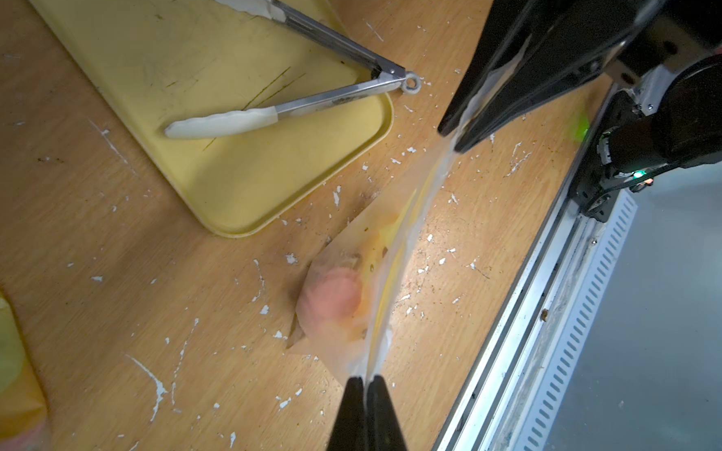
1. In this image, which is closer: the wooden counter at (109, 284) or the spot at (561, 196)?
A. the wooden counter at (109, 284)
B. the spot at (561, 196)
A. the wooden counter at (109, 284)
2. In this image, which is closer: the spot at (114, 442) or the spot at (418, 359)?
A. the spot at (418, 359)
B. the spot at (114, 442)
B. the spot at (114, 442)
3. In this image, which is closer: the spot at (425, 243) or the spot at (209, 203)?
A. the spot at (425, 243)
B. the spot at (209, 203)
B. the spot at (209, 203)
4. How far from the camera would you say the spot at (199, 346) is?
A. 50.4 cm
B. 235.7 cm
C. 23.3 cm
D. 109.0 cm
C. 23.3 cm
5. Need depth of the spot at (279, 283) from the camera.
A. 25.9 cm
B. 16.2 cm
A. 25.9 cm
